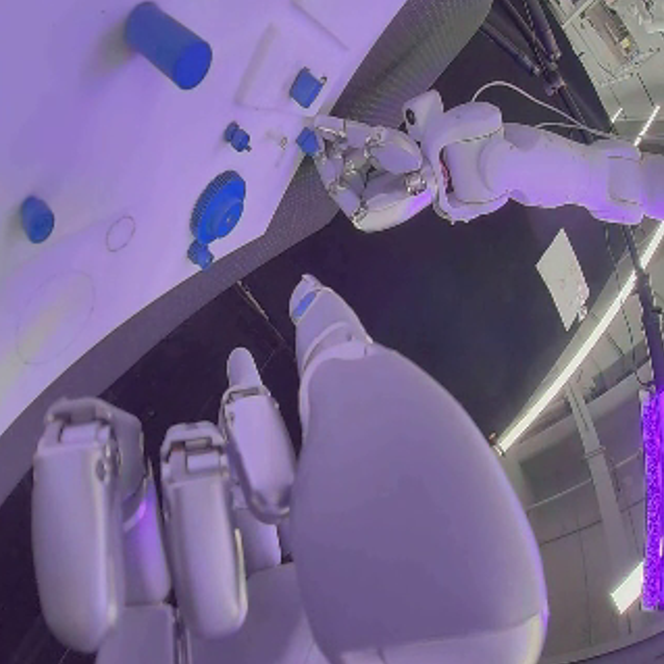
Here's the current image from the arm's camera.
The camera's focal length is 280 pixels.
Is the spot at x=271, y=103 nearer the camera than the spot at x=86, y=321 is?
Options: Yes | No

No

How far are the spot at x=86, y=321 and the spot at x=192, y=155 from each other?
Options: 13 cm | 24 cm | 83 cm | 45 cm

13 cm

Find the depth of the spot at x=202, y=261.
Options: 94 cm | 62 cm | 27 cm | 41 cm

27 cm

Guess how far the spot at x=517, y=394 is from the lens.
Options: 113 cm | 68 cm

113 cm

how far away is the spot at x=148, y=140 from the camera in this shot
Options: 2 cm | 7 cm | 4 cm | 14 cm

14 cm

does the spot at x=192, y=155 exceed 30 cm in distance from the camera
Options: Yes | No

No

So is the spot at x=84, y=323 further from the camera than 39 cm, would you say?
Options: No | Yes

No

